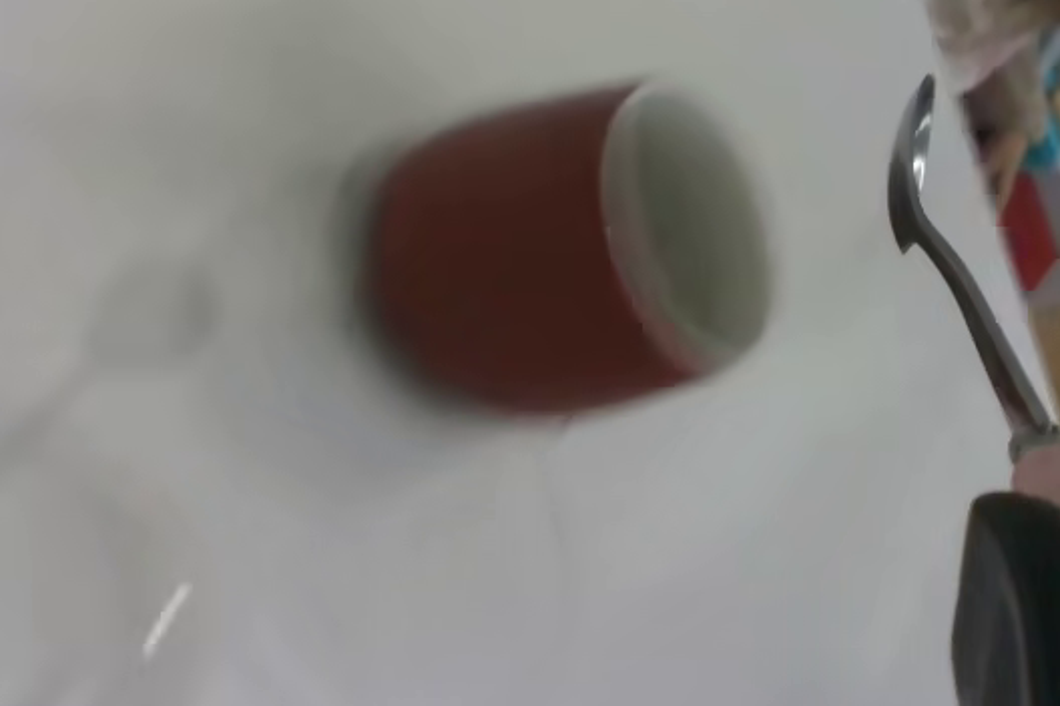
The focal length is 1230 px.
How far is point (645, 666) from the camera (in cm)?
41.2
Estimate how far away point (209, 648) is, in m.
0.279
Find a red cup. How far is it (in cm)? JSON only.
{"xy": [567, 255], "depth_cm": 28.7}
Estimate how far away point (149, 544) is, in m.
0.270
